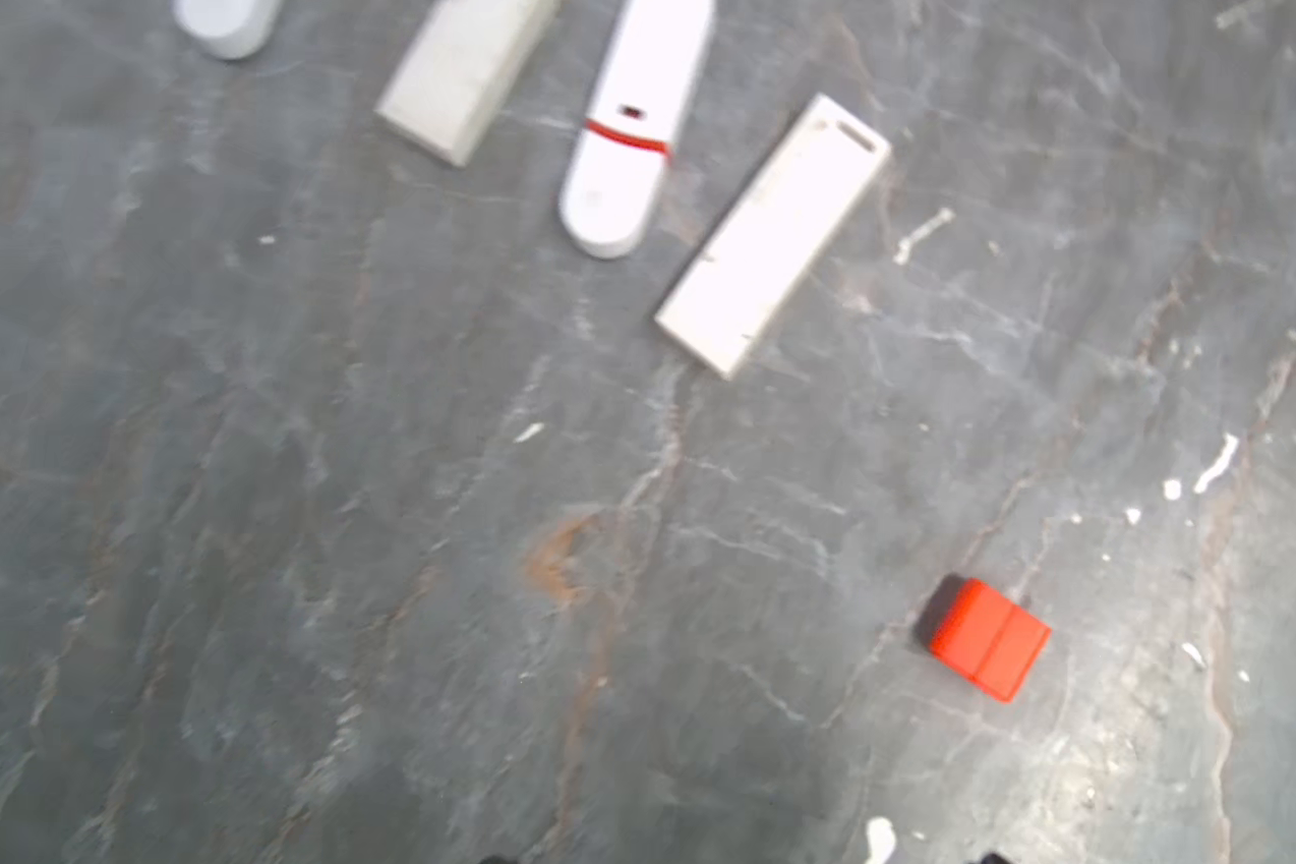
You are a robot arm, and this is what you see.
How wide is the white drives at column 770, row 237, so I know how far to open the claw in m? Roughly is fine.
0.02m

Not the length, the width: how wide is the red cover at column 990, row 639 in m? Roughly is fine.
0.02m

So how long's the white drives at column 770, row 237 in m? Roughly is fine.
0.06m

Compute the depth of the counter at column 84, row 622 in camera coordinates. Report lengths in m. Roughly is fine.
0.14m

